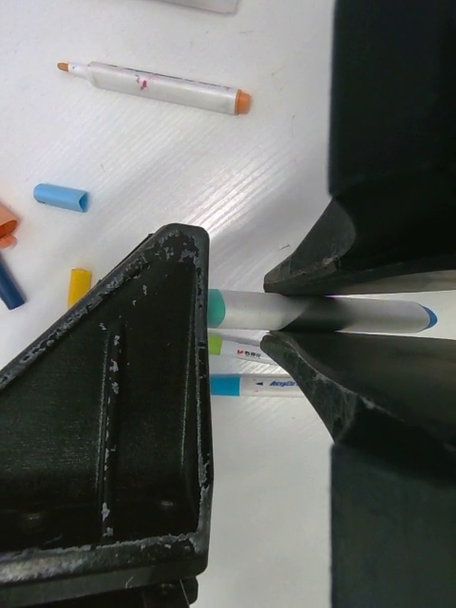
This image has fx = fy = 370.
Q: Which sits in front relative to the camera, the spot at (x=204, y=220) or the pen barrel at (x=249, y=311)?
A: The pen barrel at (x=249, y=311)
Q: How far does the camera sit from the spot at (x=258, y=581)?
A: 11.2 inches
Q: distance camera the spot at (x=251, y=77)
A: 8.2 inches
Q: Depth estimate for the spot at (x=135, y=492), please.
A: 3.5 inches
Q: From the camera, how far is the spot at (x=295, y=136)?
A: 8.4 inches
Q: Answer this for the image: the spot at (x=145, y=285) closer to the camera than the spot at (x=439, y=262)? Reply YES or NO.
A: NO
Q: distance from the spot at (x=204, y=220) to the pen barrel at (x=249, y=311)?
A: 4.6 inches
